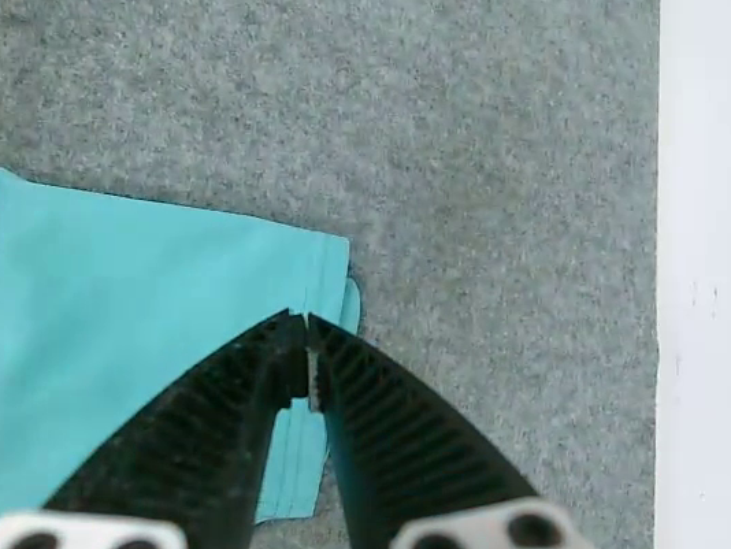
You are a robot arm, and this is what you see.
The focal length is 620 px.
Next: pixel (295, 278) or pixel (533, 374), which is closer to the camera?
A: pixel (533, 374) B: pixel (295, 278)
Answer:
B
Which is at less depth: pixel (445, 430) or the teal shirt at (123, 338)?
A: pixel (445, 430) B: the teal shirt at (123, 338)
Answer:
A
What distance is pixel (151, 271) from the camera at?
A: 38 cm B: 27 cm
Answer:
B
